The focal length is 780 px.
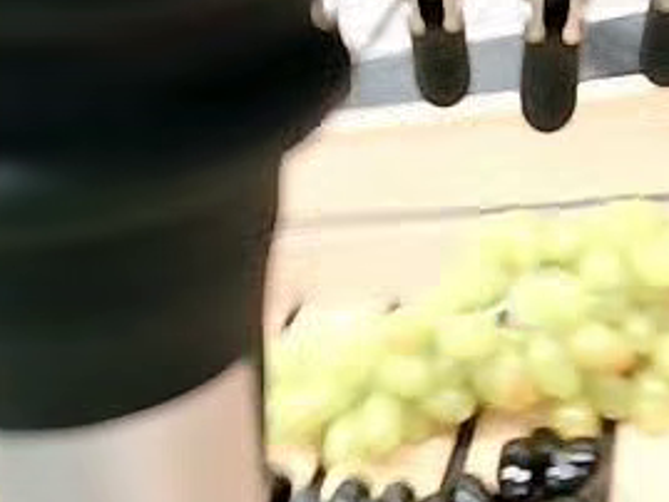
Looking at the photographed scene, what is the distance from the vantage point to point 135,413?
7.1cm

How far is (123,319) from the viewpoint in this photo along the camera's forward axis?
6.6 centimetres

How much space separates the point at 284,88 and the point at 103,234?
1.7cm

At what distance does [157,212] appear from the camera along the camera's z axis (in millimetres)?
60

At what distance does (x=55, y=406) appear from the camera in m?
0.070

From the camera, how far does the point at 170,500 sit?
7.6cm

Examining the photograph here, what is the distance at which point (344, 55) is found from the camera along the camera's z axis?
68 mm

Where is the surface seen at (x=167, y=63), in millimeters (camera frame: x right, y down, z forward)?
(-11, -13, 56)

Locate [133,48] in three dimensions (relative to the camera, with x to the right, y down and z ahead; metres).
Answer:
(-0.013, -0.013, 0.055)

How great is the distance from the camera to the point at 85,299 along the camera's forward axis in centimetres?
6.4

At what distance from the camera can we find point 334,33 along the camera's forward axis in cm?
6.7

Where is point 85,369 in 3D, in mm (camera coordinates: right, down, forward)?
(-20, 10, 68)

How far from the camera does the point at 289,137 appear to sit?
0.205 feet

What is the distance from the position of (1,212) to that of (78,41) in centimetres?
1.3
